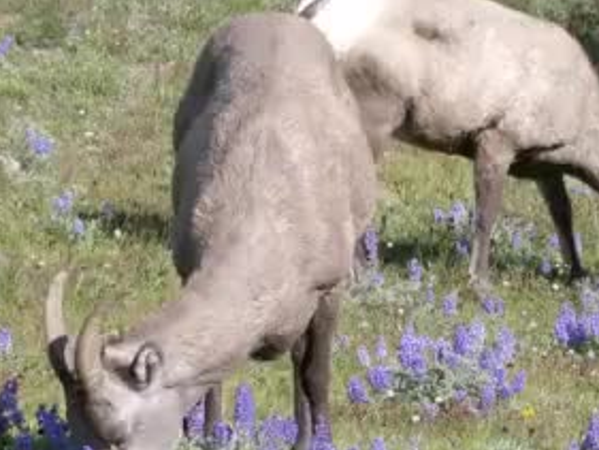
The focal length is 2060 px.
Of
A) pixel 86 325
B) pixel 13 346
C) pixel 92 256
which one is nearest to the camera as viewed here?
pixel 86 325

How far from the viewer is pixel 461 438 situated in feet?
33.8

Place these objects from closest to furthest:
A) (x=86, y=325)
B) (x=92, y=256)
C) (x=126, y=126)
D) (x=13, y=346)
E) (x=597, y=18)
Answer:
(x=86, y=325) → (x=13, y=346) → (x=92, y=256) → (x=126, y=126) → (x=597, y=18)

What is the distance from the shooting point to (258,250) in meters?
9.04

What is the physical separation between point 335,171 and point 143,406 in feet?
6.68

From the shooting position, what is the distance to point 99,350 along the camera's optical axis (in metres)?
8.00

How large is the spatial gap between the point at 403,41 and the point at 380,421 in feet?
14.8

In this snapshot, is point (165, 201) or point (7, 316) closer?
point (7, 316)

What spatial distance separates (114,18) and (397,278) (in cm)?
723

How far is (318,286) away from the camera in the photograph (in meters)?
9.39

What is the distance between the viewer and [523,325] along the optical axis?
13.6 m

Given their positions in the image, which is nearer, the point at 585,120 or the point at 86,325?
the point at 86,325

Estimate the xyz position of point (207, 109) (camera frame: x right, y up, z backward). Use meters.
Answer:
(-0.45, 0.57, -10.25)

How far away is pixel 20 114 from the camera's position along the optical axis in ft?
59.4

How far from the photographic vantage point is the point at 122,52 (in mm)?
19855

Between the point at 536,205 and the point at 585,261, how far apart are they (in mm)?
1345

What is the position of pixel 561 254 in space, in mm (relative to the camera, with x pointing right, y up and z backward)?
(2007, -229, -15678)

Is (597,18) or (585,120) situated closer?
(585,120)

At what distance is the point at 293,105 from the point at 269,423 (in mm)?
1553

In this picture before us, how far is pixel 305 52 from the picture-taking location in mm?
10596

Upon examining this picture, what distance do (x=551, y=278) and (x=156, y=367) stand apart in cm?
763

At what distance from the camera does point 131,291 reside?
13.7m

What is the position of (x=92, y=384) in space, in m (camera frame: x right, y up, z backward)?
(-0.79, -0.61, -7.94)
